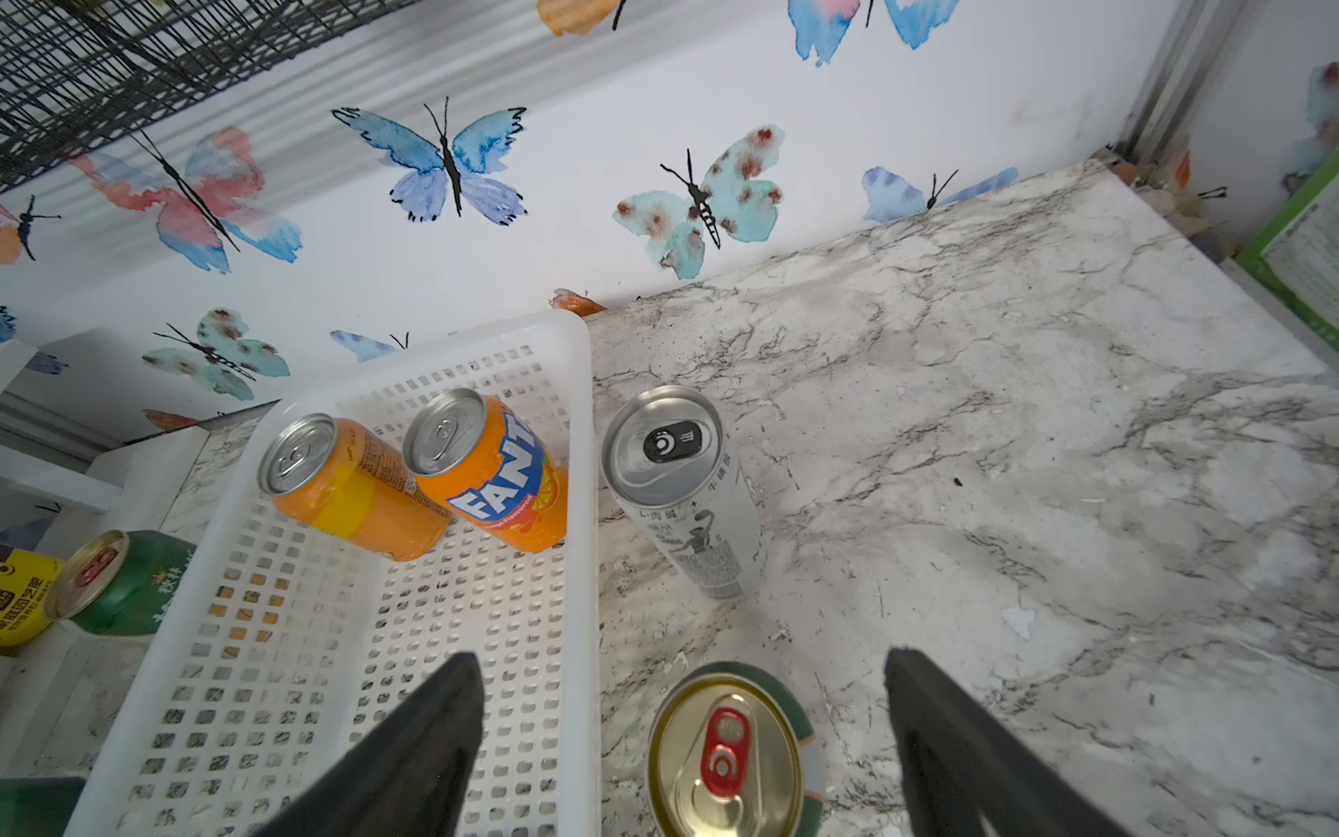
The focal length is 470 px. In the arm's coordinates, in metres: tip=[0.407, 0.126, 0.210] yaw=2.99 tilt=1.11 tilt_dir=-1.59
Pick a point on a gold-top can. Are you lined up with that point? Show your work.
Gold-top can: at (724, 754)
Spot straight below the gripper: (741, 724)
Gap right in the picture ≈ -0.006 m
Gap up in the picture ≈ -0.007 m
Picture right, in the arm's axes = (cos(yaw), sin(yaw)) = (cos(2.99), sin(2.99)) = (-0.989, 0.151)
Picture up, in the arm's axes = (-sin(yaw), cos(yaw)) = (-0.151, -0.989)
Move = gap right × picture right + gap up × picture up = -0.006 × (-0.989, 0.151) + (-0.007) × (-0.151, -0.989) = (0.007, 0.006) m
Goal = tip + move = (0.407, 0.126) + (0.007, 0.006) = (0.414, 0.132) m
Length of the move = √(0.007² + 0.006²) = 0.009 m
Lined up (within 0.02 m)? 0.009 < 0.02, so yes
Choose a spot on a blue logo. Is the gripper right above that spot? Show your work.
Blue logo: at (498, 485)
Spot straight below the gripper: (741, 724)
Gap right in the picture ≈ -0.132 m
Gap up in the picture ≈ 0.112 m
Picture right, in the arm's axes = (cos(yaw), sin(yaw)) = (cos(2.99), sin(2.99)) = (-0.989, 0.151)
Picture up, in the arm's axes = (-sin(yaw), cos(yaw)) = (-0.151, -0.989)
Move = gap right × picture right + gap up × picture up = -0.132 × (-0.989, 0.151) + 0.112 × (-0.151, -0.989) = (0.114, -0.131) m
Goal = tip + move = (0.407, 0.126) + (0.114, -0.131) = (0.521, -0.005) m
Length of the move = √(0.114² + (-0.131)²) = 0.174 m
Lined up (within 0.02 m)? 0.174 ≥ 0.02, so no
